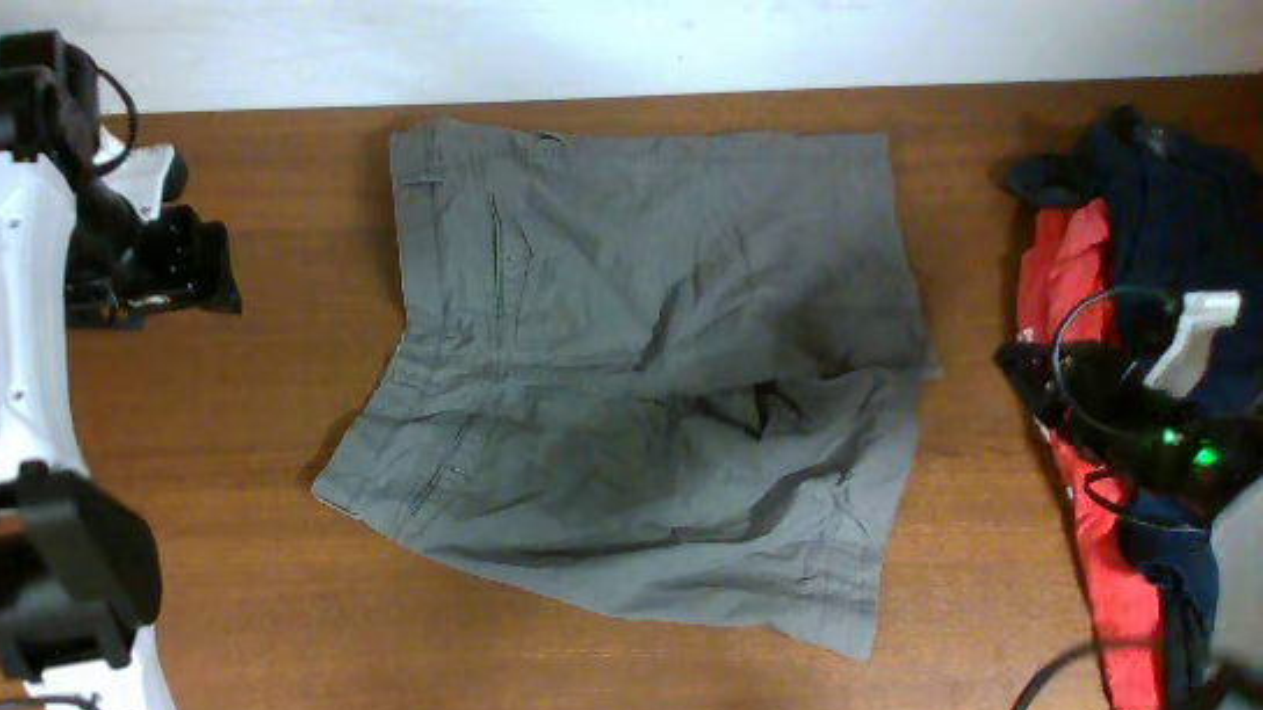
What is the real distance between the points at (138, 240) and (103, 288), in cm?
4.5
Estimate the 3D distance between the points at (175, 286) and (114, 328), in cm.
9.7
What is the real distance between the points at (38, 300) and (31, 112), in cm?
10.5
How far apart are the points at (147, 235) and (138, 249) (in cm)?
1.5
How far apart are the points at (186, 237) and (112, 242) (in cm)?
6.2
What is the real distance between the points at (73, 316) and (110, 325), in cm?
2.9
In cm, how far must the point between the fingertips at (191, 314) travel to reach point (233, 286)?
5.0
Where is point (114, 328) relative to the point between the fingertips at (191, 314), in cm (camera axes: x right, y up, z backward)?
-4.5, -1.4, 3.9
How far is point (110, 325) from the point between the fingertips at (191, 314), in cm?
6.6
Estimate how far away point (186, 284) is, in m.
0.718
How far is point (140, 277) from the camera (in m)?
0.715
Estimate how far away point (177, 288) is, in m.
0.718
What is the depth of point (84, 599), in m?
0.535
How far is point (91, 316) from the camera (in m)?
0.760
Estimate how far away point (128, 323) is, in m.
0.806
